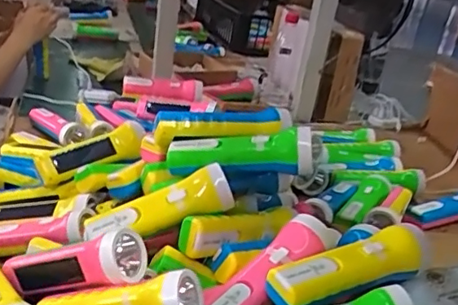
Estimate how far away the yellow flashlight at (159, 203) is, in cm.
62.3
